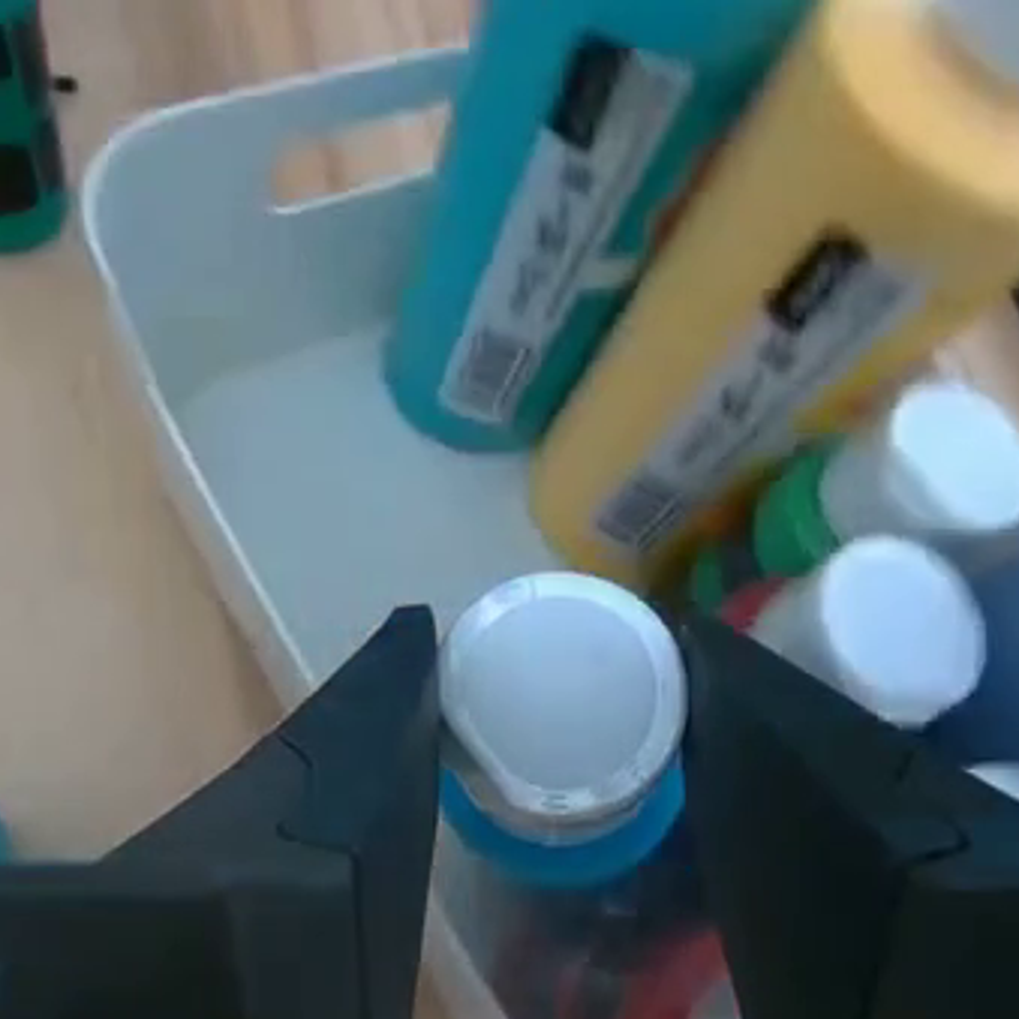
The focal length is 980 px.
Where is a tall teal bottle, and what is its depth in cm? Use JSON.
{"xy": [608, 79], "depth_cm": 14.9}
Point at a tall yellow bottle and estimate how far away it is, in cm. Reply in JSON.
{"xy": [924, 160], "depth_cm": 12.4}
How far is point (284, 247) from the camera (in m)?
0.211
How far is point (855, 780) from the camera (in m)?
0.069
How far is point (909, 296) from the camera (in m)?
0.139
